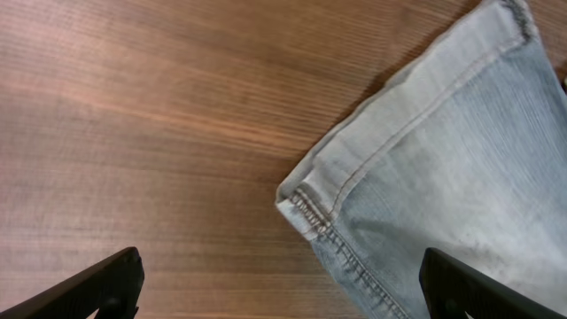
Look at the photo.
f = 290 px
### How far ahead of the fingertips is the denim at pixel column 436, row 172, measured along the gripper's pointing direction, in cm? Format: JSON
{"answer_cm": 10.6}

### does the gripper need to shift right to line up with the denim at pixel column 436, row 172
Format: JSON
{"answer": true}

